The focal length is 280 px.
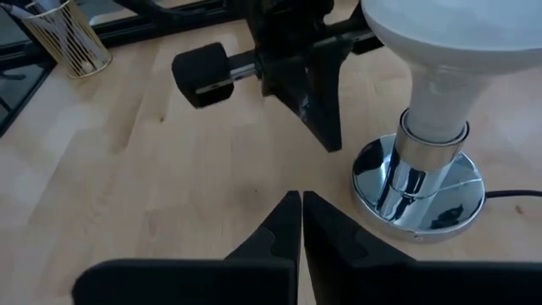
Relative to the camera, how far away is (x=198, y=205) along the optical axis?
0.258 m

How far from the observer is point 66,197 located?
291mm

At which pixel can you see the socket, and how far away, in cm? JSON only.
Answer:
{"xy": [417, 191], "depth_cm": 21.0}

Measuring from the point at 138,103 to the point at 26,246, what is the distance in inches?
7.91

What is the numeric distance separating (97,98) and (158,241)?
27.8cm

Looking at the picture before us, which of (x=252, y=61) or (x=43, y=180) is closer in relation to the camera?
(x=252, y=61)

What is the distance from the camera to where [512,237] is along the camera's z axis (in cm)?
19.7

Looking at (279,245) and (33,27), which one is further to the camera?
(33,27)

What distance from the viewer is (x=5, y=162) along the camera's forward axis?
1.138 ft

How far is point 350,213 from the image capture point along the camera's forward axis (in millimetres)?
229

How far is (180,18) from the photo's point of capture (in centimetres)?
48.5

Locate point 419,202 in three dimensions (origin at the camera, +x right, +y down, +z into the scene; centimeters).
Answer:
(11.1, 3.7, 20.9)

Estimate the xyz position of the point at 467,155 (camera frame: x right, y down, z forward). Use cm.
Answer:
(17.4, 0.2, 24.7)

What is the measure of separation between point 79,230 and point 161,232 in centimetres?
8.7

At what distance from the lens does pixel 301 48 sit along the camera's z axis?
20.1cm

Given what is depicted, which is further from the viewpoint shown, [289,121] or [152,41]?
[152,41]

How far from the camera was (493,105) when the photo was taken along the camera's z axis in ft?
0.912

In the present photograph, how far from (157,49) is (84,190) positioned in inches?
11.05
